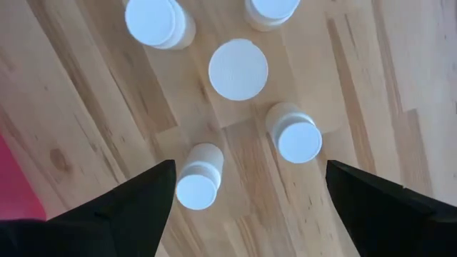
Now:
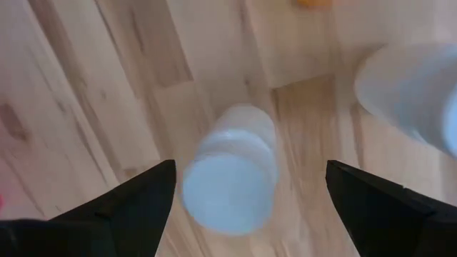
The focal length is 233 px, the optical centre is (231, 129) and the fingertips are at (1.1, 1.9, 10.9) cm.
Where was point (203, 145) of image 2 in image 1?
[183, 168]
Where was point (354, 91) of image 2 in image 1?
[266, 126]
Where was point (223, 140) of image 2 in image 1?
[192, 166]
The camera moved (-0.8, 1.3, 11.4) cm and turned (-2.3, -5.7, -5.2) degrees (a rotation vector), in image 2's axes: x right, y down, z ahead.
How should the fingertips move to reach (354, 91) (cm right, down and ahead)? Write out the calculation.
In image 1: (266, 126)
Lens distortion: small
With the camera's turn undone = (266, 126) rotated by (2.3, 5.7, 5.2) degrees = (291, 121)
Disparity in x = 291 - 354 = -63 px
Pixels from centre = 291 - 231 = 60 px
Depth = (focal length × move right - pixels from centre × move ahead) / disparity = (233 × (-0.8) - 60 × 11.4) / (-63) = (-186.4 - 684) / (-63) = -870.4 / (-63) = 13.8 cm
Right of the camera = (x - centre x) × depth / focal length = (354 - 231) × 13.8 / 233 = 7.3 cm
Down from the camera = (y - centre y) × depth / focal length = (91 - 129) × 13.8 / 233 = -2.3 cm
From the fingertips = (right, down, depth) - fingertips = (7.3, -2.3, 13.8) - (1.1, 1.9, 10.9) = (6.2, -4.2, 2.9) cm
If I closed now, would that point be between the fingertips? no
